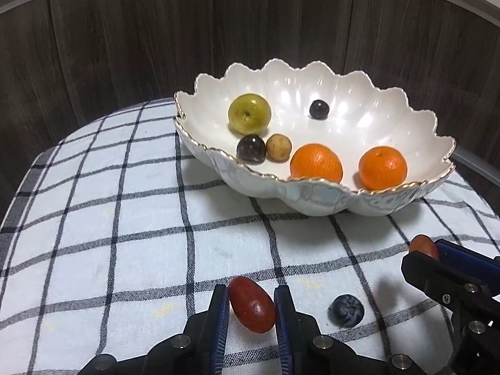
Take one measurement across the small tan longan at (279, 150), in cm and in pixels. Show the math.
Actual size: about 2.9 cm
Edge pixels: (279, 133), (279, 163)
Size in the image = 163 - 133 = 30 px
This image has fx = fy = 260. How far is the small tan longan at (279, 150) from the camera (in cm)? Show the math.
Depth = focal length * actual size / size in the image = 260 * 2.9 / 30 = 25.1 cm
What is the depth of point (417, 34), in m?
0.33
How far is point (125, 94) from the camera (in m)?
0.49
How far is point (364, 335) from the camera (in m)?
0.14
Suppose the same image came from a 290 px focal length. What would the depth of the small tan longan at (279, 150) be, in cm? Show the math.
Depth = focal length * actual size / size in the image = 290 * 2.9 / 30 = 28.0 cm
